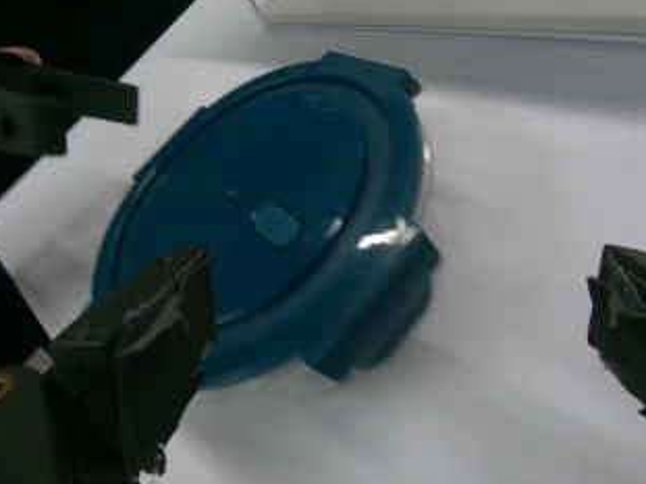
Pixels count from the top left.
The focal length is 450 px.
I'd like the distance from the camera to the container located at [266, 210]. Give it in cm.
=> That's 16 cm.
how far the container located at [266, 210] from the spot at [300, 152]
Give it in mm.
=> Around 27 mm, point to point.
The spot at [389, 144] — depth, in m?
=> I'd say 0.15 m.
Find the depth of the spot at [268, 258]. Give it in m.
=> 0.15 m, roughly.
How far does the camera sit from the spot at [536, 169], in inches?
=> Looks like 8 in.
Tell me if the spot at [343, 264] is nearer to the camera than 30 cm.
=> Yes.
